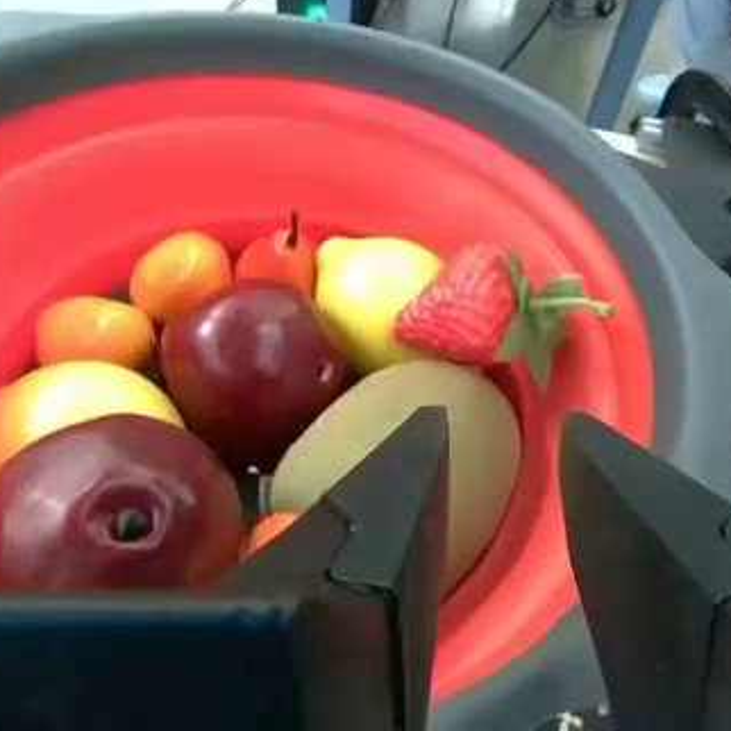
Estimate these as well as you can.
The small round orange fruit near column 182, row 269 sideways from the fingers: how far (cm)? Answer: 8.2 centimeters to the left
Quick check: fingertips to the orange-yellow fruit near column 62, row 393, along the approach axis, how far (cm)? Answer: 5.1 centimeters
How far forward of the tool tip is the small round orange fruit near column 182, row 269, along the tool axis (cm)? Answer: 9.9 centimeters
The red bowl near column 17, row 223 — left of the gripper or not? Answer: Yes
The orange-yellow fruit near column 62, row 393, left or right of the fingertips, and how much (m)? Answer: 0.095 meters to the left
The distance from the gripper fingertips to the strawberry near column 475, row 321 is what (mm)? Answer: 74 millimeters
